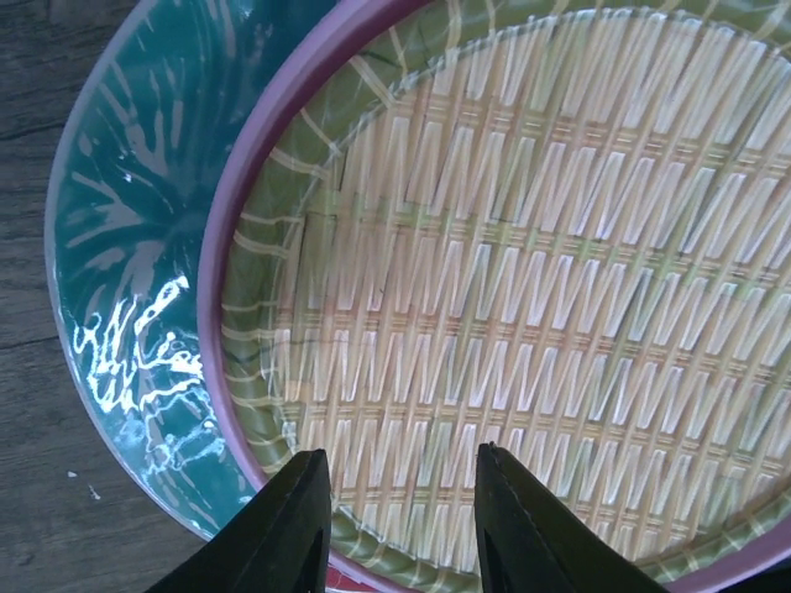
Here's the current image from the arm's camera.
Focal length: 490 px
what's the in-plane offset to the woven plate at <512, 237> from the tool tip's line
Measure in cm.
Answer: right 2.8 centimeters, up 3.4 centimeters
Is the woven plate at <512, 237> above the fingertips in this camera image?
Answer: yep
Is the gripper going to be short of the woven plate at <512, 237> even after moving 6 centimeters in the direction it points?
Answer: nope
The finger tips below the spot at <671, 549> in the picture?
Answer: nope
